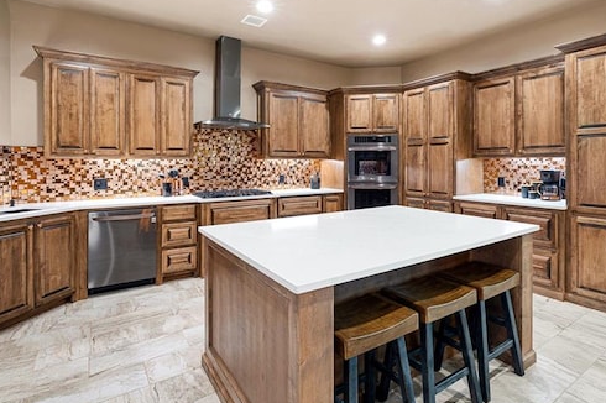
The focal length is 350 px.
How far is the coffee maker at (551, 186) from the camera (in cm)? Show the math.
Opposite edges: (551, 169), (551, 200)
Actual size ≈ 34.2 cm
Size in the image = 200 - 169 = 31 px
Distance = focal length × actual size / size in the image = 350 × 34.2 / 31 = 386.1 cm
